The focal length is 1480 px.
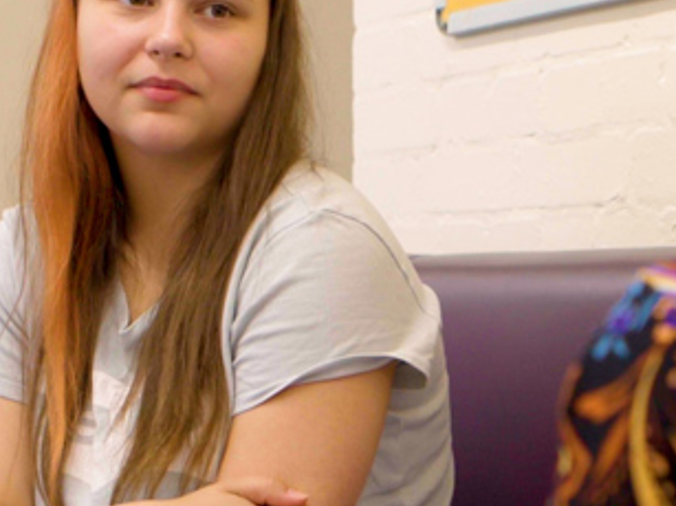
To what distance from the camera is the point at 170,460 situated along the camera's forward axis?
4.02ft

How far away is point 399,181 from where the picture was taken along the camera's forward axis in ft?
7.22

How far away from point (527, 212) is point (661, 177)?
0.84 ft

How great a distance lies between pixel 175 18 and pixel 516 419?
0.49 m

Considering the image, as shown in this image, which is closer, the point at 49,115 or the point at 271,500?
the point at 271,500

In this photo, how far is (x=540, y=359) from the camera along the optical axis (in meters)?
1.41

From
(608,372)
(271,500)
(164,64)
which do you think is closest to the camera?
(608,372)

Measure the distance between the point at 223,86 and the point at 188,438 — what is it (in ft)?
1.09

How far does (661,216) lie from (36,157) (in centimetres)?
73

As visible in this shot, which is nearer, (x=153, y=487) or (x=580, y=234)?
(x=153, y=487)

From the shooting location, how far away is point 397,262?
125cm

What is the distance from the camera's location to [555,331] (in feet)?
4.58

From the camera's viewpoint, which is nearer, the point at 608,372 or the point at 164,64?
the point at 608,372

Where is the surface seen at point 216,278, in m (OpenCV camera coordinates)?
(-0.10, 0.02, 1.27)

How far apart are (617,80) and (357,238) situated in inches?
27.7

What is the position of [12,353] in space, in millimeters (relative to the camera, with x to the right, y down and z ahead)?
(-302, 94, 1390)

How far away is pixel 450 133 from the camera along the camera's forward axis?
6.92ft

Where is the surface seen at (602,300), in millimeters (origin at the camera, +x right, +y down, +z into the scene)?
(242, 43, 1347)

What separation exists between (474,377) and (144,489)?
0.39 metres

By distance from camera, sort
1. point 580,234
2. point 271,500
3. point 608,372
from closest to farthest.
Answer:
point 608,372 → point 271,500 → point 580,234

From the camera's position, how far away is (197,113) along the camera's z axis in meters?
1.36

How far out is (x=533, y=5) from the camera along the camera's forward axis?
193 cm

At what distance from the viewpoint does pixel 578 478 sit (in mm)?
397
